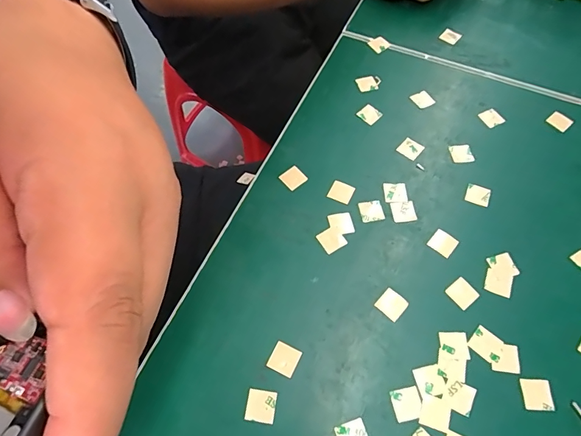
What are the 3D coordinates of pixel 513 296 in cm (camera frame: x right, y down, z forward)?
(13.5, 4.8, 24.4)

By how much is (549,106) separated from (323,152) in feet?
0.615

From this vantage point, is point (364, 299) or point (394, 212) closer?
point (364, 299)

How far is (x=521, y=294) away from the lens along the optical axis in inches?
9.69

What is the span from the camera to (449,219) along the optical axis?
0.270m

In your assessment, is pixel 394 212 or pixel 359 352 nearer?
pixel 359 352

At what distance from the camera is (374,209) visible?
27.4 cm

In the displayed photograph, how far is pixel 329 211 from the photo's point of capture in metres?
0.274

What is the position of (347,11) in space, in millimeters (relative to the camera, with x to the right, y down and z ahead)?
(92, -333, 648)

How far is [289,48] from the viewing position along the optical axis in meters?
0.616

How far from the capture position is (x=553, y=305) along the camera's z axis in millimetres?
243

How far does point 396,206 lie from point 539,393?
5.28 inches

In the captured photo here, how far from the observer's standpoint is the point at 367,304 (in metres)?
0.242

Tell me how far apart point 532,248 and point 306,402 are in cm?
17.4

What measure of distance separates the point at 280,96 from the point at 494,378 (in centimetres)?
52.5

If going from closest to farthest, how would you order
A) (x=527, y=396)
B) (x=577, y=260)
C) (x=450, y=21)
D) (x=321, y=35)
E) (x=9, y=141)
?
(x=9, y=141), (x=527, y=396), (x=577, y=260), (x=450, y=21), (x=321, y=35)

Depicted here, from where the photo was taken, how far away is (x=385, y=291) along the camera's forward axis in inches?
9.69

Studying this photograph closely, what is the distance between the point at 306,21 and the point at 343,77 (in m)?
0.400

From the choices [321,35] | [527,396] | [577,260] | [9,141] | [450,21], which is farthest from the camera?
[321,35]

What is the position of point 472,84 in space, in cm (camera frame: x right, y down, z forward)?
(15.1, -11.1, 33.4)

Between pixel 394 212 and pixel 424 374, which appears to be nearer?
pixel 424 374

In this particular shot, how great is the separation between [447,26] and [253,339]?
32.2 centimetres

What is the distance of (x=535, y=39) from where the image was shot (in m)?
0.357
